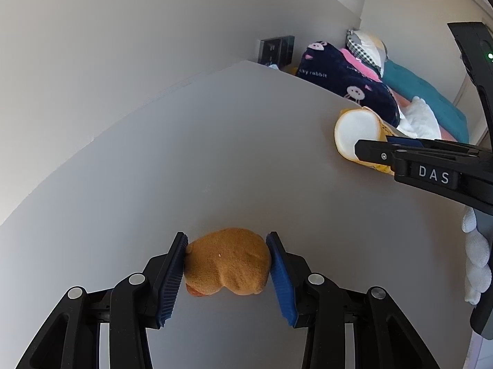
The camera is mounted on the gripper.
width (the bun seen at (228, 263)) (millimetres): 42
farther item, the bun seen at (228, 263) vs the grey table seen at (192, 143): grey table
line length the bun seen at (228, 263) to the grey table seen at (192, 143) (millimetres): 131
